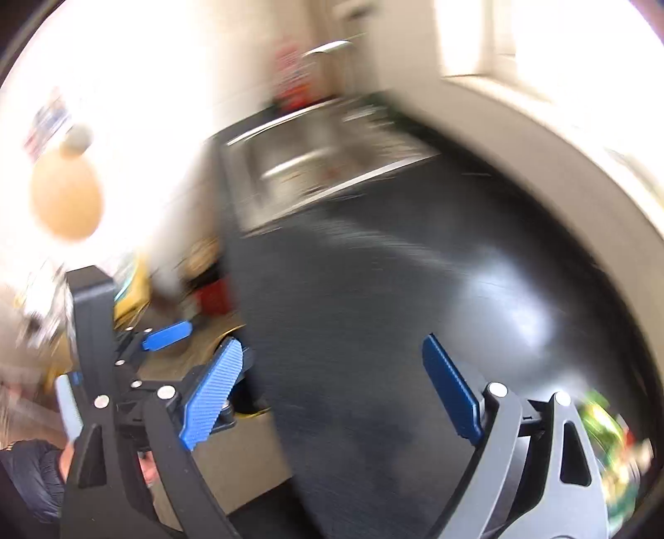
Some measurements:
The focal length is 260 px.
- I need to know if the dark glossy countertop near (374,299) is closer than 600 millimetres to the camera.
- Yes
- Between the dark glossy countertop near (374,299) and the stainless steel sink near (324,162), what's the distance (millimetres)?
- ~657 millimetres
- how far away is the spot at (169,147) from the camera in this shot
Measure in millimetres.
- It's 782 millimetres away.
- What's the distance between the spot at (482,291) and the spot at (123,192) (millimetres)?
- Around 1282 millimetres, point to point.
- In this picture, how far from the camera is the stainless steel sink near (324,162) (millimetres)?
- Roughly 832 millimetres.
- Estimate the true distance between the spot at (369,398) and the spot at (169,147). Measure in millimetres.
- That's roughly 1088 millimetres.
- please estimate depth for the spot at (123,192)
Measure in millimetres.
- The depth is 788 millimetres.
